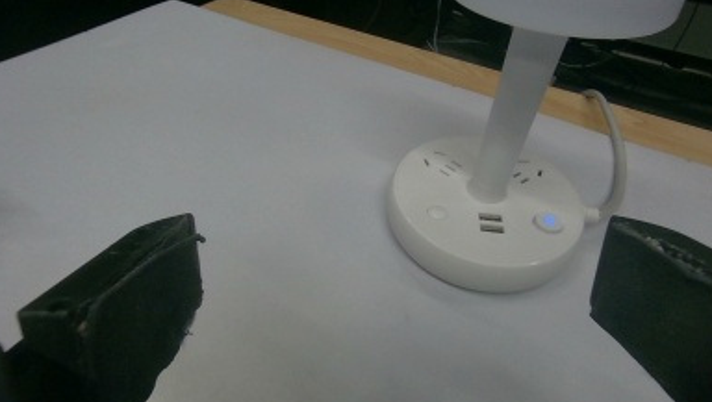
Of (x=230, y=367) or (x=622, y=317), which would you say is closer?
(x=622, y=317)

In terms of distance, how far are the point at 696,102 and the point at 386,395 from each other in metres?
2.108

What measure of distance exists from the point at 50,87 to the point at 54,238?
200mm

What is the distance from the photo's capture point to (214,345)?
203 millimetres

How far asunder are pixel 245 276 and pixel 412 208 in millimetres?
105

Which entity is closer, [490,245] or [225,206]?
[490,245]

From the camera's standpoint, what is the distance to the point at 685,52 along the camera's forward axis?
1676 millimetres

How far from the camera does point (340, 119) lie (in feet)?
1.148

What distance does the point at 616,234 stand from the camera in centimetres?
8.0

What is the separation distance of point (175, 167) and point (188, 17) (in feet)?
0.937

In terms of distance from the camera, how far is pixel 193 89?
0.376 metres

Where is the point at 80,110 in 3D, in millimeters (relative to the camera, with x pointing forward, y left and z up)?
(347, 239, 79)

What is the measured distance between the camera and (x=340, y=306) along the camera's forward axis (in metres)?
0.222

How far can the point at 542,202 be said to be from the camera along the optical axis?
24.0cm

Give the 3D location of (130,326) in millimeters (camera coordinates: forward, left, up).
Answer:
(63, 36, -20)

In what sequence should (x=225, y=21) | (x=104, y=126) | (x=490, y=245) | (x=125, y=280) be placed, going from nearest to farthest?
(x=125, y=280), (x=490, y=245), (x=104, y=126), (x=225, y=21)

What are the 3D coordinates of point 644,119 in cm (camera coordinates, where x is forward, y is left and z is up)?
(40.4, -28.9, 8.2)

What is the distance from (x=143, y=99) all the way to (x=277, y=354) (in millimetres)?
280

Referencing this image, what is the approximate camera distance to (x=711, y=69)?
167.1 centimetres

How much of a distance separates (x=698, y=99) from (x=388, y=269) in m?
2.077

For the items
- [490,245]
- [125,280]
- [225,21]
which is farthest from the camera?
[225,21]

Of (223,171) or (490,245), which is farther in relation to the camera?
(223,171)

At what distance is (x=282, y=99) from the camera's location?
36.9 cm
